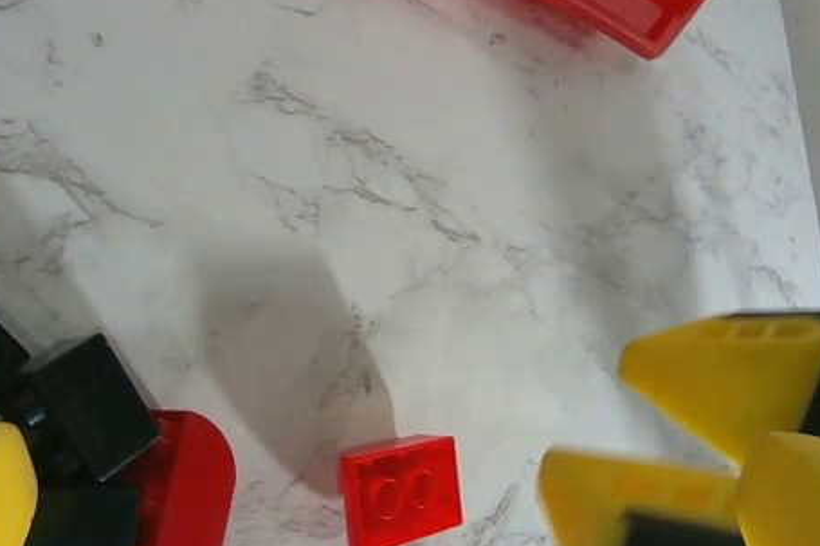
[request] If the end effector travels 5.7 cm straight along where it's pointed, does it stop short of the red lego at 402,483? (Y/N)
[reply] Y
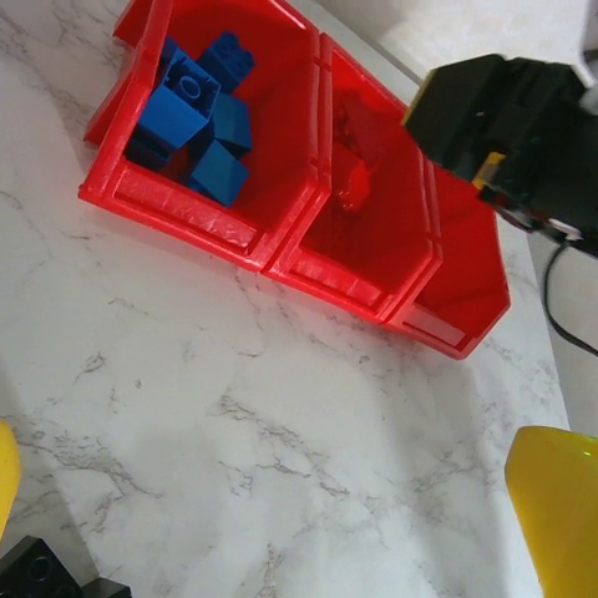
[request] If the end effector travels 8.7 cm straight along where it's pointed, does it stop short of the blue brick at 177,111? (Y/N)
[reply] Y
